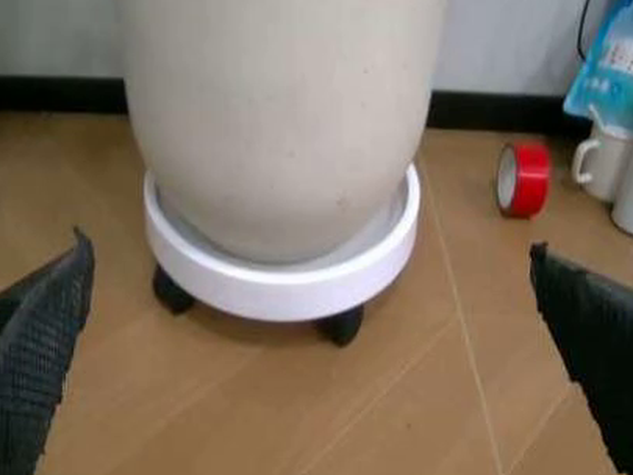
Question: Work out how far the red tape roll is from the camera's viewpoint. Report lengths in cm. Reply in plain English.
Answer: Maybe 82.0 centimeters.

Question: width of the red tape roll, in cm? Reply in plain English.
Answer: Roughly 8.2 centimeters.

